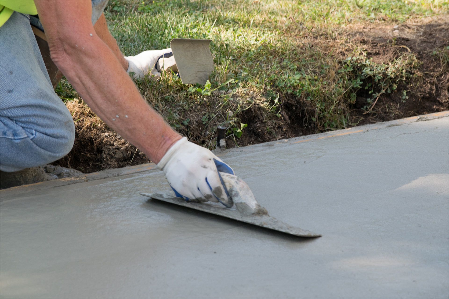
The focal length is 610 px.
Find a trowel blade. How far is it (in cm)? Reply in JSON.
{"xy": [236, 215], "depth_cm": 112.2}
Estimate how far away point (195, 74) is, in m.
1.804
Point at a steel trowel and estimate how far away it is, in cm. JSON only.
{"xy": [237, 207], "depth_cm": 114.1}
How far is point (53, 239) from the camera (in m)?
1.093
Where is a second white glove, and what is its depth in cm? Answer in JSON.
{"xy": [146, 63], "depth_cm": 181.9}
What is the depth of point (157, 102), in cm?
171.5
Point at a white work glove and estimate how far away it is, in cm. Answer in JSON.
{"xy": [195, 173], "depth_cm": 113.2}
